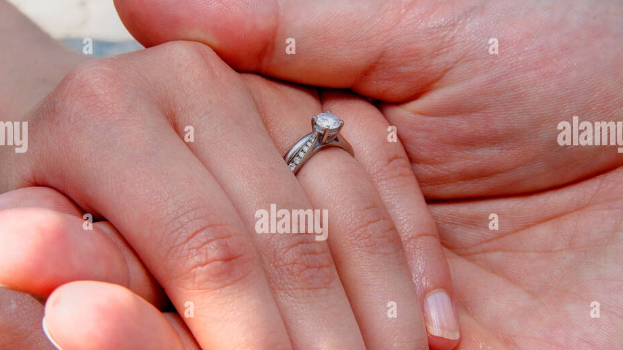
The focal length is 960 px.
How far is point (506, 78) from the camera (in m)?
0.198
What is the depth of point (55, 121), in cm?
16.9
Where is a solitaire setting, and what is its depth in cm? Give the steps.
Pixel: (317, 140)
Edges: (287, 164), (343, 120)
Span in the image = √((343 - 287)² + (164 - 120)²) = 71 px
True span ≈ 1.4 cm
Distance from the camera = focal length · true span / span in the image = 960 · 1.4 / 71 = 18.9 cm
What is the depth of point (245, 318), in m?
0.157
